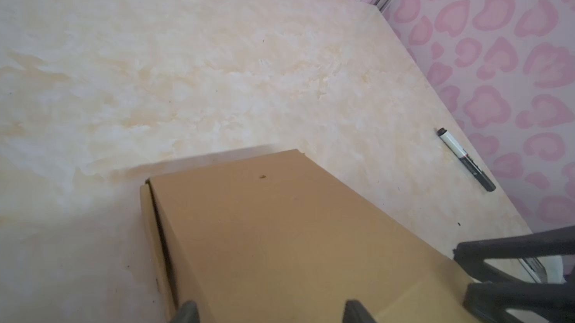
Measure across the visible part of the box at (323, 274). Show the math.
Physical size ≈ 19.9 cm
Edges: (157, 274), (465, 274)
Size in pixels = 465 - 157 = 308 px
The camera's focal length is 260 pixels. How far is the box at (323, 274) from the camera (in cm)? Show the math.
Distance = focal length * physical size / size in pixels = 260 * 19.9 / 308 = 16.8 cm
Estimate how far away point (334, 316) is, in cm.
12.0
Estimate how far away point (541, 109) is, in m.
0.52
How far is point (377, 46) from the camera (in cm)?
59.0
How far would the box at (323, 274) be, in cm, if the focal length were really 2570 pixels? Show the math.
Distance = focal length * physical size / size in pixels = 2570 * 19.9 / 308 = 166.0 cm
